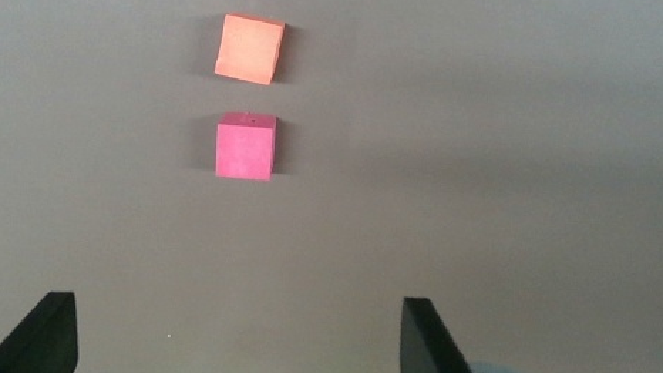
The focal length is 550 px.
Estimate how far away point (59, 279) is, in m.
0.71
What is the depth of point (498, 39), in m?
0.61
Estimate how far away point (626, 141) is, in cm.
62.7
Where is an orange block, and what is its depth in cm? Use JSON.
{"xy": [249, 46], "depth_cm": 57.3}
